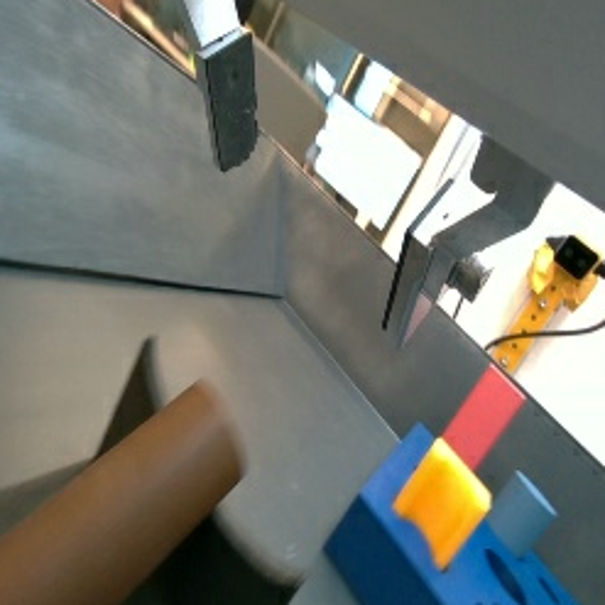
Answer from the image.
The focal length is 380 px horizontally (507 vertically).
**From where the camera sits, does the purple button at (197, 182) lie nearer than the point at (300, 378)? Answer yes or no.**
not visible

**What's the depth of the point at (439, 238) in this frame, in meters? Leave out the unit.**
0.106

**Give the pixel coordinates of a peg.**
(131, 505)

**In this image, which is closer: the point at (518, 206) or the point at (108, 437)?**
point at (518, 206)

